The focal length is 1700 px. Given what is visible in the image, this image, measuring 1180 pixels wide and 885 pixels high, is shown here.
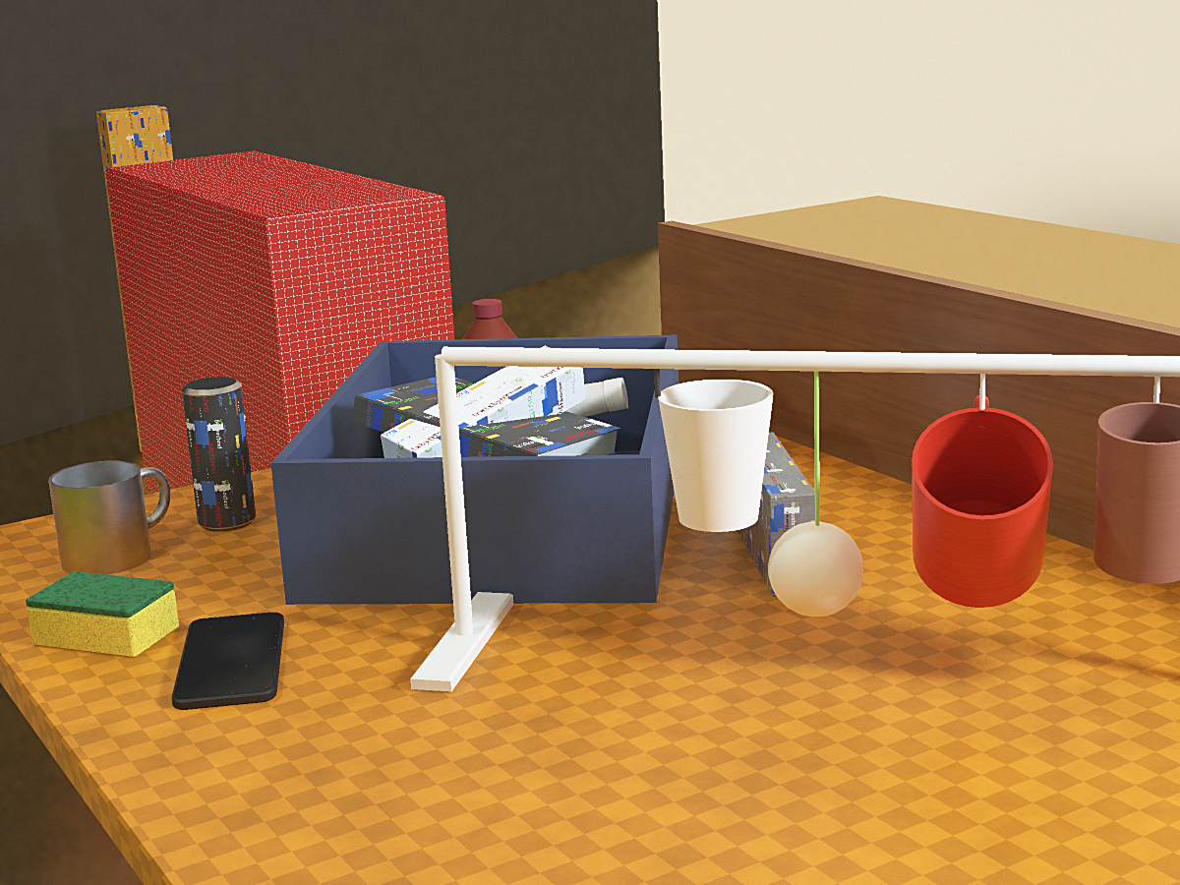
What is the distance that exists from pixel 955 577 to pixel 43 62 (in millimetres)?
3770

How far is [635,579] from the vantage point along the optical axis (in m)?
1.338

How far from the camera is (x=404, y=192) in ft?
8.802

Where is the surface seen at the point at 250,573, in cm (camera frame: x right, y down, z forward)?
(-28.9, 11.2, 144.5)

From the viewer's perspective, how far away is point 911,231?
22.056 feet

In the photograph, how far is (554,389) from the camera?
1482 millimetres

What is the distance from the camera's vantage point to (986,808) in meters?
1.015

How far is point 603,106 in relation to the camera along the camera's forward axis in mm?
6285

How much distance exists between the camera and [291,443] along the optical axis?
1388 mm

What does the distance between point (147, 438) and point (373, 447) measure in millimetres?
1734

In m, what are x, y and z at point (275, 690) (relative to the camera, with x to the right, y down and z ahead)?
(-0.223, 0.176, 1.207)

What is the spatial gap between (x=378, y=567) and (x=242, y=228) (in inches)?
53.04

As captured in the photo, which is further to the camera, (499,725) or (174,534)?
(174,534)

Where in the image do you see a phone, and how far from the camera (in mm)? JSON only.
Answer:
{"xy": [229, 661], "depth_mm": 1252}

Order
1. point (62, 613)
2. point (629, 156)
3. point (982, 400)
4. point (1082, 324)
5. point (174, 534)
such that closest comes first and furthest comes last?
point (982, 400) → point (62, 613) → point (1082, 324) → point (174, 534) → point (629, 156)

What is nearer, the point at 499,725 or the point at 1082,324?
the point at 499,725

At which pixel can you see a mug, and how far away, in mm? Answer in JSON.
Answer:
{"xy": [1139, 493], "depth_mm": 1064}

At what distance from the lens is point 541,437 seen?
4.662 feet

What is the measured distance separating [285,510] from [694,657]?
35.2 cm
